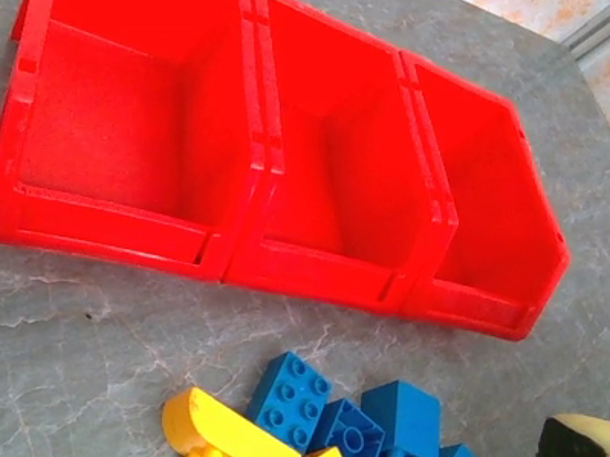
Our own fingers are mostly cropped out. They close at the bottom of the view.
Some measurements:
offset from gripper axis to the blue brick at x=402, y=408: 91 mm to the right, 164 mm down
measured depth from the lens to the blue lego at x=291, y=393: 314 mm
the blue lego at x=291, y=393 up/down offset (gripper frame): 143 mm down
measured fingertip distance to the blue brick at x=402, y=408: 265 mm
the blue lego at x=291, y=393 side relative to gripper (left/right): right
